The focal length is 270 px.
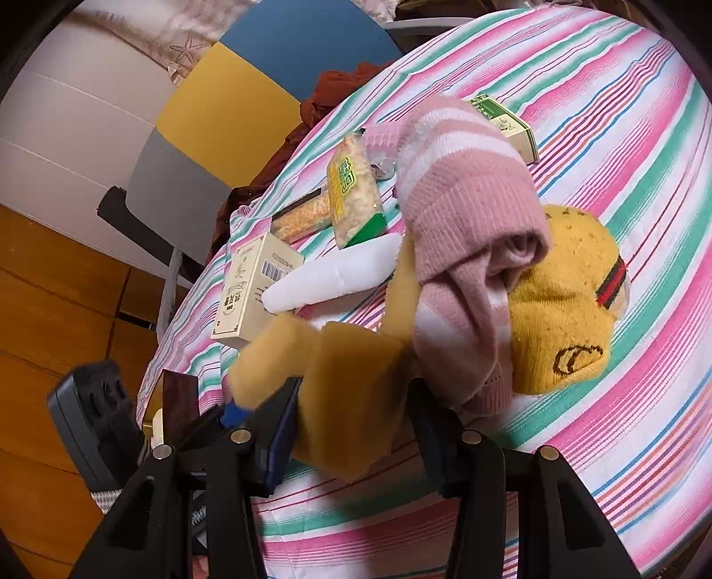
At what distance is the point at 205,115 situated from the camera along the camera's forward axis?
612 mm

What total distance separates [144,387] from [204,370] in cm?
64.0

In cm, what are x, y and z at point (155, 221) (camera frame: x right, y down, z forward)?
(-80.4, -36.8, 85.1)

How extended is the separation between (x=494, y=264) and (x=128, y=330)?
151.5 centimetres

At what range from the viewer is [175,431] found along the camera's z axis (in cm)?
26.4

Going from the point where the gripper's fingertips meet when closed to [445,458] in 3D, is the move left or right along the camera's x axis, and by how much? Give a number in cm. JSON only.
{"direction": "right", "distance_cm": 2.5}

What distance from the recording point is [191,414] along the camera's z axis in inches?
11.78

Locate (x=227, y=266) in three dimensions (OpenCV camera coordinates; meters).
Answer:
(-0.191, -0.069, 0.376)

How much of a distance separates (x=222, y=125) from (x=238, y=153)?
0.396ft

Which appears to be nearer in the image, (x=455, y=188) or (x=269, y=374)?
(x=455, y=188)

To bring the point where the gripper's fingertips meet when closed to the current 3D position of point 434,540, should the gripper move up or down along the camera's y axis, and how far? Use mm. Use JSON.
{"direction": "down", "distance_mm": 85}

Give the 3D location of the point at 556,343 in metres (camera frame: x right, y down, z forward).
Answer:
(0.074, 0.012, 0.080)

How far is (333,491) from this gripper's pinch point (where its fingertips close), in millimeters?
84

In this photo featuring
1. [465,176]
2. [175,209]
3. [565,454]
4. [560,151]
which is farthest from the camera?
[175,209]

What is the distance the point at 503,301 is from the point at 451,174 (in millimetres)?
41

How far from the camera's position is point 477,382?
0.267ft

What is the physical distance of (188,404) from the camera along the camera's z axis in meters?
0.304

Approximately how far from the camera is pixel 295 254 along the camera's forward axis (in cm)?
25.0

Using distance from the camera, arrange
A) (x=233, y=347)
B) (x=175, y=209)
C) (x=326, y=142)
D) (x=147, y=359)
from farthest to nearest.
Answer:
(x=147, y=359), (x=175, y=209), (x=326, y=142), (x=233, y=347)

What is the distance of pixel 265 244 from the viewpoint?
221mm

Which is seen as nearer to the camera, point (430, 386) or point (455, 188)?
point (455, 188)

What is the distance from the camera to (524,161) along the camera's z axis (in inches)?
5.38

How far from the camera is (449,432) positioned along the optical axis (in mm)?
78

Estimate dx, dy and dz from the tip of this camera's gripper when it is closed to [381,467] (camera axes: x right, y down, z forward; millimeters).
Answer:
(14, 53, 9)

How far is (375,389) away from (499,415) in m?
0.068

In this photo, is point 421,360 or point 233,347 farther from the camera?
point 233,347

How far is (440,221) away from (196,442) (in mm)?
204
